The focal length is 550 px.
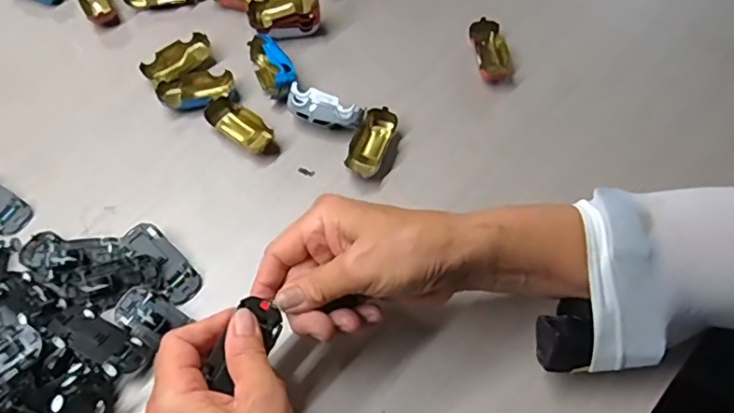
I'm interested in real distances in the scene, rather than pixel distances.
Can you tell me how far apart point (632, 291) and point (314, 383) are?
0.207m

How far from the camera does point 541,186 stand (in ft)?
1.583

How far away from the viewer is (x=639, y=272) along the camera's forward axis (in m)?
0.321

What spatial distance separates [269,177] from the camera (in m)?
0.450

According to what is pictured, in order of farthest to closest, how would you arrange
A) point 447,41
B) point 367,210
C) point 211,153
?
point 447,41 > point 211,153 > point 367,210

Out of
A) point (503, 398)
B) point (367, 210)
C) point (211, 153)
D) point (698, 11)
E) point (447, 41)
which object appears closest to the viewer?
point (367, 210)

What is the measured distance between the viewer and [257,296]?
0.332m

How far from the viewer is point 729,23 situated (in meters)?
0.746

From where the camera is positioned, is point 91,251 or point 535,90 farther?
point 535,90

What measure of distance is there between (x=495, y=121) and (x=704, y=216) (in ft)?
0.612

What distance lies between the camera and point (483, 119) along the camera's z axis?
47.3cm

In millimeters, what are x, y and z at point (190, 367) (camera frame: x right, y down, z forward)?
(-94, 86, 295)

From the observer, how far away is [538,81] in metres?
0.482

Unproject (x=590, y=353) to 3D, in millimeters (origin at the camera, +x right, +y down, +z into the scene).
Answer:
(136, 89, 335)

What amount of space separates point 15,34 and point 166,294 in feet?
1.091

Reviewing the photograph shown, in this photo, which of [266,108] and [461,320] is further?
[266,108]

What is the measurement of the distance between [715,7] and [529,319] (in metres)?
0.606

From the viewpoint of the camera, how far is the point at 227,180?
17.75 inches

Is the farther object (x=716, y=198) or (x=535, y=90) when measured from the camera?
(x=535, y=90)

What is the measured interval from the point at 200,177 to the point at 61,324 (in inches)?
5.92

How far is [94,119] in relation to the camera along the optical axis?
485mm

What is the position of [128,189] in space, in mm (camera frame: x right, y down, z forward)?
(-192, -14, 445)
